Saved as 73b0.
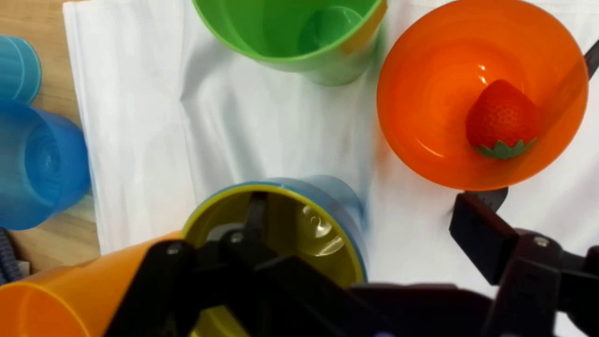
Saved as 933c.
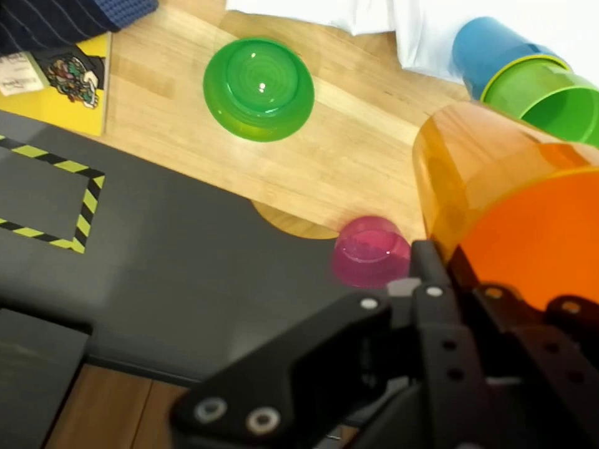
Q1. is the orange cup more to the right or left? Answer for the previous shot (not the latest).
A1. Left

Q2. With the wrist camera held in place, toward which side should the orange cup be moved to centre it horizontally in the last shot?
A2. Left

